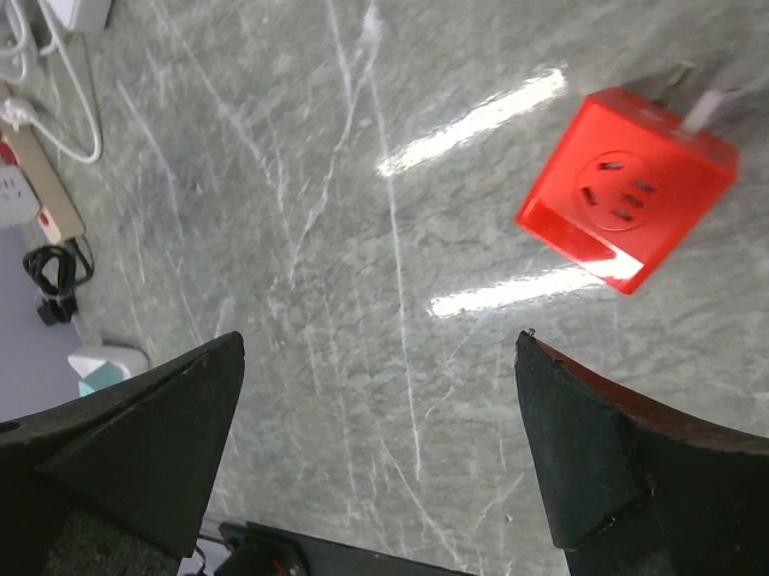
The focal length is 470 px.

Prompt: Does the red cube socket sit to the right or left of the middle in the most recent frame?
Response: right

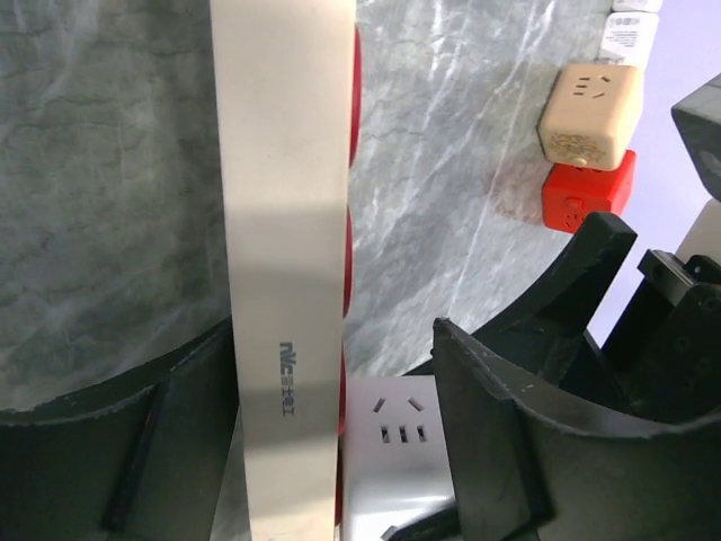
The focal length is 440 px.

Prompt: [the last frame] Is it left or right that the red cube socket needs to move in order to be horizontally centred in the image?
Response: left

